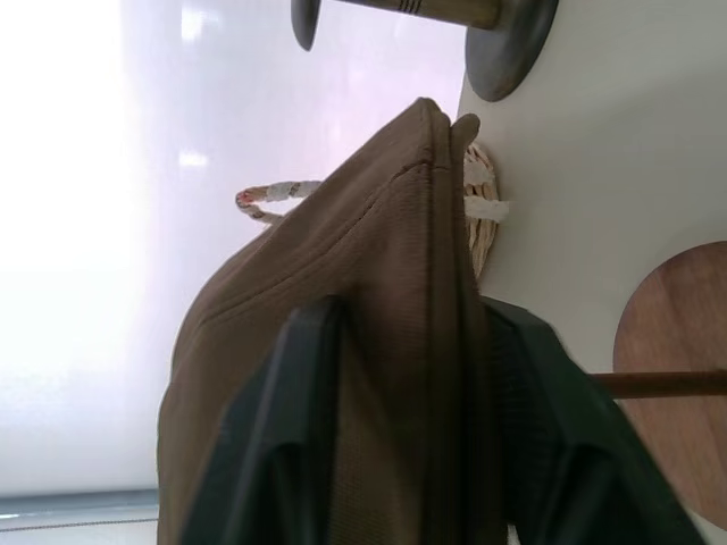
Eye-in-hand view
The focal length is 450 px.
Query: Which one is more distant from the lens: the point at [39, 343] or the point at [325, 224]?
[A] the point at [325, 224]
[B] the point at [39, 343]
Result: B
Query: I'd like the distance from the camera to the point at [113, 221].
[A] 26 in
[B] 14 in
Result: A
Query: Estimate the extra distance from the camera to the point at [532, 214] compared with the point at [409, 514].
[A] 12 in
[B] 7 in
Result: A
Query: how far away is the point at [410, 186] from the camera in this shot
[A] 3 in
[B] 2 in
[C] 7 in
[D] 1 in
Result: A
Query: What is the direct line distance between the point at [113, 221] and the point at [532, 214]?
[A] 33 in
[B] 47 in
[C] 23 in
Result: C
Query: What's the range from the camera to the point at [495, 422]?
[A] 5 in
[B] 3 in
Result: B
